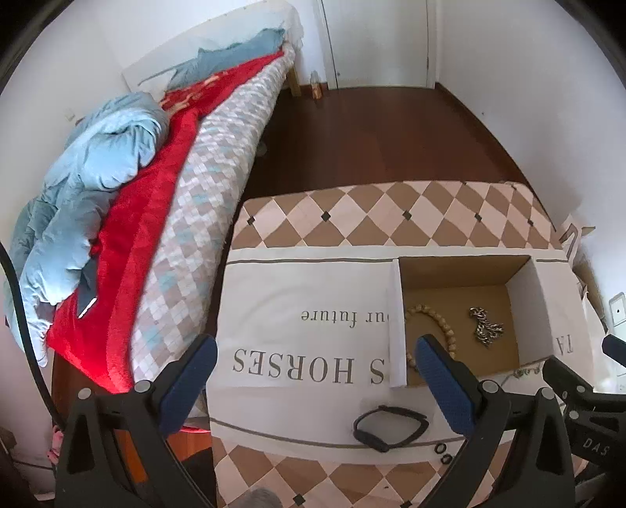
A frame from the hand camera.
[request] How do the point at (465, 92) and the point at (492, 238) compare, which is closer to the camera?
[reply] The point at (492, 238)
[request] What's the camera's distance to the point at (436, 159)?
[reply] Approximately 1026 mm
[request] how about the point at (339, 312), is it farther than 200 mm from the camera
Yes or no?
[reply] Yes
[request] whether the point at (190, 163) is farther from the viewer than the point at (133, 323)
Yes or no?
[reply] Yes
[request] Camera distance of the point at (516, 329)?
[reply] Approximately 217 mm
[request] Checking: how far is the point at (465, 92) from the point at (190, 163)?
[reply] Approximately 1776 mm
